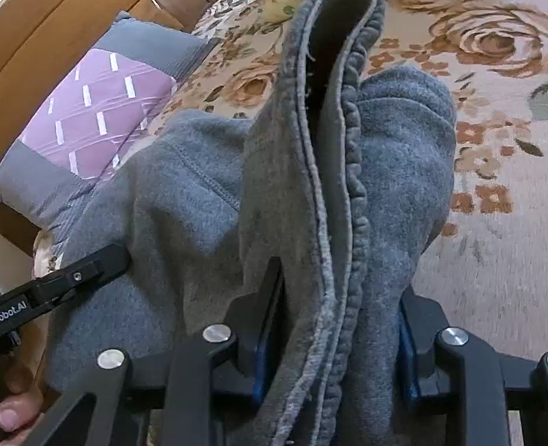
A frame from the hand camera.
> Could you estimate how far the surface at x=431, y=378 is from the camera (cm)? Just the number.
7.0
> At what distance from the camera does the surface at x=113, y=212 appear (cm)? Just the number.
22.9
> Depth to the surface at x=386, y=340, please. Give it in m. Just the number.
0.081
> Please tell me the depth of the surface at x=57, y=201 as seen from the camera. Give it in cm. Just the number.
66.6
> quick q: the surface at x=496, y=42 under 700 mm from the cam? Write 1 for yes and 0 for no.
1
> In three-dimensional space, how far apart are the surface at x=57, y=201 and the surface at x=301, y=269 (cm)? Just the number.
74.6
